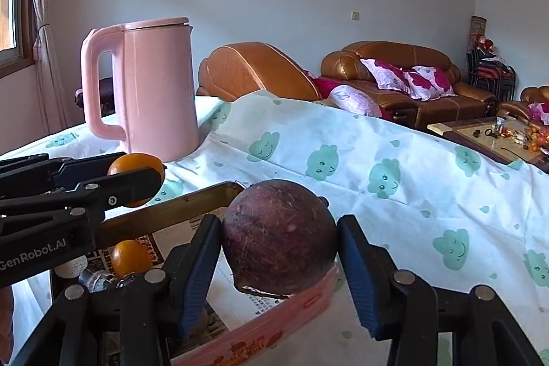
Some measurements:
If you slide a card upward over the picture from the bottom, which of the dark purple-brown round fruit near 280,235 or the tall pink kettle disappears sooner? the dark purple-brown round fruit
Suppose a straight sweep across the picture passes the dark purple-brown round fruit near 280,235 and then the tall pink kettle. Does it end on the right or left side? left
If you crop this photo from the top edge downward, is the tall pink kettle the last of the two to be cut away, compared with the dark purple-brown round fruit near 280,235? no
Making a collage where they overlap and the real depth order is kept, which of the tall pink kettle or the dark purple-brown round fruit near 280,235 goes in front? the dark purple-brown round fruit
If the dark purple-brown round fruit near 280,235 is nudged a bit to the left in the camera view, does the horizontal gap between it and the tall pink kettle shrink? yes
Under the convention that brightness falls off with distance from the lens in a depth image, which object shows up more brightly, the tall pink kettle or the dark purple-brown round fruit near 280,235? the dark purple-brown round fruit
